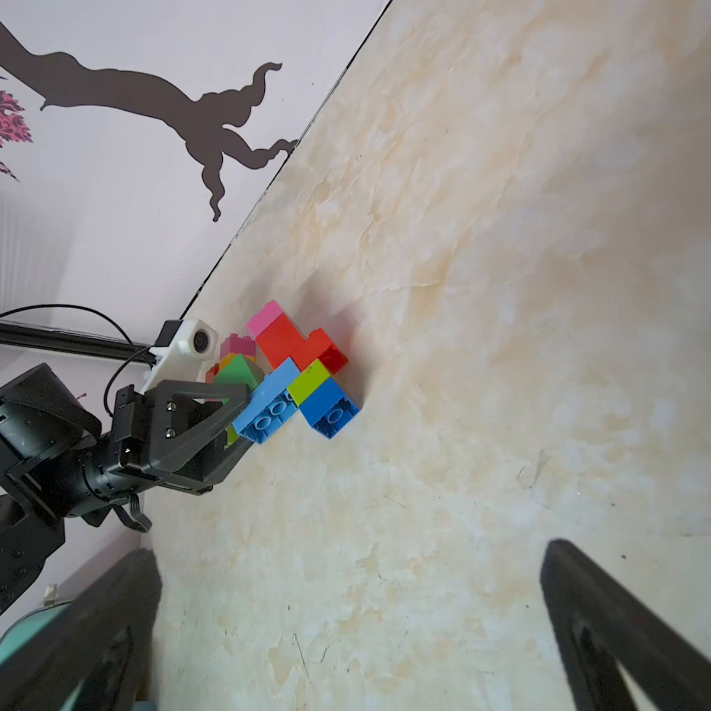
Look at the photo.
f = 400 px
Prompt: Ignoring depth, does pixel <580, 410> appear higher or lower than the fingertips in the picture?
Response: In the picture, pixel <580, 410> appears higher than the fingertips.

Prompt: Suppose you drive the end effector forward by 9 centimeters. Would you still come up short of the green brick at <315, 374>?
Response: yep

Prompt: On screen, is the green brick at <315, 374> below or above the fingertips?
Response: In the photo, the green brick at <315, 374> is above the fingertips.

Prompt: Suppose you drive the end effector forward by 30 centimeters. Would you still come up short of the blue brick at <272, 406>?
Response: nope

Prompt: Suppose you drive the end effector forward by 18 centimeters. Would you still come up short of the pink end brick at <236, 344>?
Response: yep

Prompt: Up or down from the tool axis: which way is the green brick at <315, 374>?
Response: In the gripper's own frame, the vertical direction toward the green brick at <315, 374> is down.

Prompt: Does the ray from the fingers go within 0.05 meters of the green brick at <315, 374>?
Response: nope

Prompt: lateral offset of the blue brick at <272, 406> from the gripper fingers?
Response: Seen from the wrist camera, the blue brick at <272, 406> is offset from the fingertips by 6.2 centimeters to the left.

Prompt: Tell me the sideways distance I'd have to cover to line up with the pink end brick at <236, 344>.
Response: Lining my fingers up with the pink end brick at <236, 344> takes a sideways move of 13.8 centimeters to the left.

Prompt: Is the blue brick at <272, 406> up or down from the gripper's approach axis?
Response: To aim directly at the blue brick at <272, 406>, the end effector must shift, in its own frame, down.

